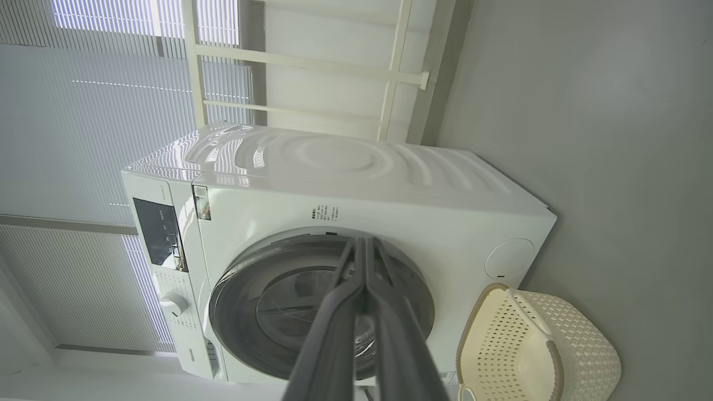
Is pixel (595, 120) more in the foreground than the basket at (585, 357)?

No.

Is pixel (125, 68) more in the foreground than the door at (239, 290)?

No.

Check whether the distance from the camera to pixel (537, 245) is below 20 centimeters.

No.

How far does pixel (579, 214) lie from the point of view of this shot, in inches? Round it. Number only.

19

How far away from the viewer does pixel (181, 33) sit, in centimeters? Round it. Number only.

113

